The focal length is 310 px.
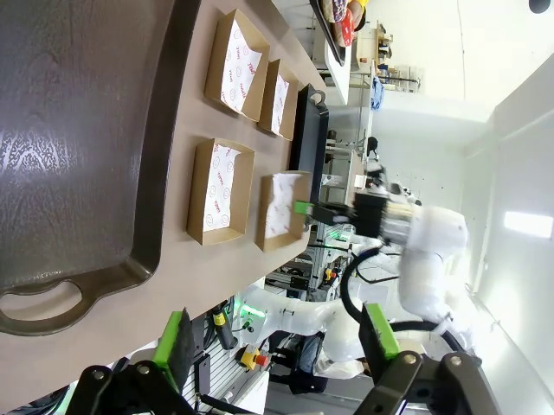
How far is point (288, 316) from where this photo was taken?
947 millimetres

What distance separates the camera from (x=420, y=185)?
4.669m

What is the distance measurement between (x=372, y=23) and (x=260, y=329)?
4.700 metres

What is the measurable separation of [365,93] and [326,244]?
7.345ft

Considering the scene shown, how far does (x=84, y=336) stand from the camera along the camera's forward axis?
25.8 centimetres

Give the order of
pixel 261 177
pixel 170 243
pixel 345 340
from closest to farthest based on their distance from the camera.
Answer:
pixel 170 243 < pixel 261 177 < pixel 345 340

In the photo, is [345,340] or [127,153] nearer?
[127,153]

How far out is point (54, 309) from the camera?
220 mm

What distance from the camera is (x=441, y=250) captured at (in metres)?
0.540

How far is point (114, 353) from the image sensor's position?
29.9cm

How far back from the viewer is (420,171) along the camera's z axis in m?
4.640

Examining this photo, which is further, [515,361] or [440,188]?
[440,188]

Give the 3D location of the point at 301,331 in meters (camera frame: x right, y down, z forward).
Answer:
(0.079, 0.376, 0.932)

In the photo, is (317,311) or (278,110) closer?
(278,110)

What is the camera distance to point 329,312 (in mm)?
913

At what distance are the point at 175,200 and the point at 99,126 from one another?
0.152 m

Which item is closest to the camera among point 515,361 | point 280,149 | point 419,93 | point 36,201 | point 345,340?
point 36,201

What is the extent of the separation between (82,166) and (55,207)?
4.4cm

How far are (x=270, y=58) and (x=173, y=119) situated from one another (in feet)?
1.173

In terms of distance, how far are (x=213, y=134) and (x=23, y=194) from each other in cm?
29.1

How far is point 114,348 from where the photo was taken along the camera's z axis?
30.0 centimetres

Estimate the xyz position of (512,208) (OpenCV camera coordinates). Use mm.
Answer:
(2628, -31, 2806)

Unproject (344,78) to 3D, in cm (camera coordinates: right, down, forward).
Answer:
(32.9, -64.8, 140.8)
